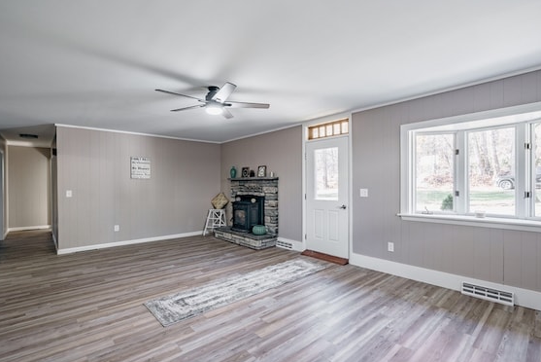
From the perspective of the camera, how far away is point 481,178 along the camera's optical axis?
3.13 m

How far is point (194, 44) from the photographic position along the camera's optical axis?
2.27 metres

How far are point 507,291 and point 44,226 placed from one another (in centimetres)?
1087

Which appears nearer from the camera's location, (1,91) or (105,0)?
(105,0)

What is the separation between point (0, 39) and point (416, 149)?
4.47m

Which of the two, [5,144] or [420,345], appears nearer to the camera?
[420,345]

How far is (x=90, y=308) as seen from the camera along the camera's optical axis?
2.96 meters

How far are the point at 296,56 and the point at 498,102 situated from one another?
2.35 m

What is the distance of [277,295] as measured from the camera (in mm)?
3150

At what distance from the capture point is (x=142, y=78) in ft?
9.83

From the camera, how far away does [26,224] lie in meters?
8.06

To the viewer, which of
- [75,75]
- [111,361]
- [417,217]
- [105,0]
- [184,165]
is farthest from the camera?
[184,165]

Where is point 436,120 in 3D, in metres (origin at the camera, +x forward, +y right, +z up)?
(3.30, 2.14, 0.78)

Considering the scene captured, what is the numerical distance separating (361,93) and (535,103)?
5.87 feet

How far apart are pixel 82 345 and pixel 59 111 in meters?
3.66

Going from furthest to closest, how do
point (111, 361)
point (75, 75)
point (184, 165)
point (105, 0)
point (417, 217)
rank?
point (184, 165), point (417, 217), point (75, 75), point (111, 361), point (105, 0)

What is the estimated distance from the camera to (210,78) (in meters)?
2.96

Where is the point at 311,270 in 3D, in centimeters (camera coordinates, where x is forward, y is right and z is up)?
(402, 63, -136)

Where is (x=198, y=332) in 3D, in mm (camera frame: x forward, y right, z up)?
(2431, -639, -1363)

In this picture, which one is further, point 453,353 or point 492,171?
point 492,171

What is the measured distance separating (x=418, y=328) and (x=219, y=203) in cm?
564

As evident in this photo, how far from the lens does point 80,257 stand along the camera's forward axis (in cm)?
504

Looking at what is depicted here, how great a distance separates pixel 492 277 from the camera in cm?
286
